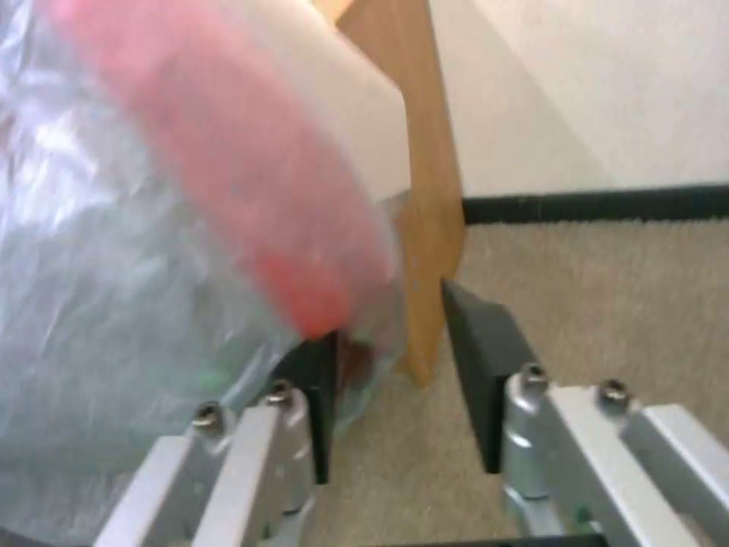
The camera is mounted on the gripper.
Query: How far does the camera sit from point x=683, y=116? [cm]
Result: The distance between the lens and point x=683, y=116 is 58.4 centimetres.
Query: Is point x=339, y=486 nearer than 99 centimetres to the camera or not? Write 1 for yes and 0 for no.
Result: 1
Query: How far does point x=538, y=307 lie from the point of view of this shot? [cm]
Result: Point x=538, y=307 appears at a camera distance of 65.3 centimetres.
Query: What's the camera depth reading for point x=667, y=123? [cm]
Result: The camera depth at point x=667, y=123 is 59.8 centimetres.
Query: What's the camera's distance to point x=378, y=415? [cm]
Result: Point x=378, y=415 has a depth from the camera of 66.2 centimetres.
